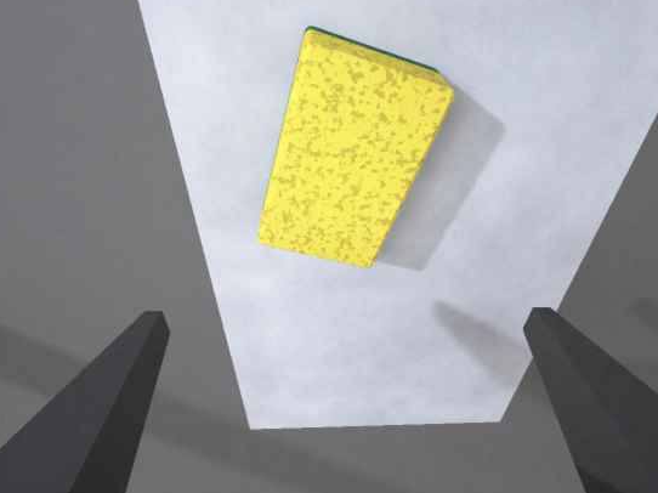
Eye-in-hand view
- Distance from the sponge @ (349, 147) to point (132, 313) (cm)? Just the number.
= 17.9
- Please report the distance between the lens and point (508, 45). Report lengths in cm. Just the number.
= 17.0
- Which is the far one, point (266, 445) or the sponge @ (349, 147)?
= point (266, 445)
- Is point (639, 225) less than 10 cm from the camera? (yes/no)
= no
